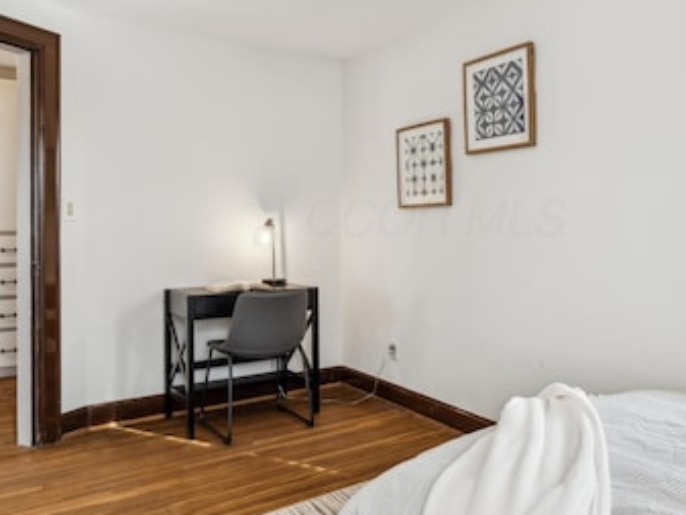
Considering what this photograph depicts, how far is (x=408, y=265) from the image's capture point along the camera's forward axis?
3741mm

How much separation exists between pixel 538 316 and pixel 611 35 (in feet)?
4.17

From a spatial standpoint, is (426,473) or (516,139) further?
(516,139)

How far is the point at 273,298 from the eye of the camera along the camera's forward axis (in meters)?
3.36

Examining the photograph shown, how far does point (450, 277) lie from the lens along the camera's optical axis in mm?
3370

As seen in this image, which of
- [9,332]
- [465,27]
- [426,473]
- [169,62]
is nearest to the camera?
[426,473]

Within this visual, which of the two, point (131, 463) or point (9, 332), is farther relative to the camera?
point (9, 332)

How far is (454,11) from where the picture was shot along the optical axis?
3.19 m

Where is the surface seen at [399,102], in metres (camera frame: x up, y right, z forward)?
(0.96, 0.36, 3.73)

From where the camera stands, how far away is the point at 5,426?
387 cm

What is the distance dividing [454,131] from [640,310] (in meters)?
1.45

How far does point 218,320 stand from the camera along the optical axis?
401cm

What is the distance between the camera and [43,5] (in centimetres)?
337

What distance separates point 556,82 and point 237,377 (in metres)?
2.62

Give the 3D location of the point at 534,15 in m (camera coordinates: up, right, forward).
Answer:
(1.13, 0.89, 2.70)

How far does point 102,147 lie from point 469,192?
2.06 metres

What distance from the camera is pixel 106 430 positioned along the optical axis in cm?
369

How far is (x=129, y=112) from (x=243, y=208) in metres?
0.86

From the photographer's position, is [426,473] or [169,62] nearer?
[426,473]

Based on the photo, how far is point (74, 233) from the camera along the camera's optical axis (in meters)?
3.59

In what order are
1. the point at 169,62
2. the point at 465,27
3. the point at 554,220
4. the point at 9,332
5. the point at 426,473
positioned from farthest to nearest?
the point at 9,332 → the point at 169,62 → the point at 465,27 → the point at 554,220 → the point at 426,473

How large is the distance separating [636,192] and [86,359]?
3.01 m

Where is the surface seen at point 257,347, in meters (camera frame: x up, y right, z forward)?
(-0.46, -0.43, 3.40)
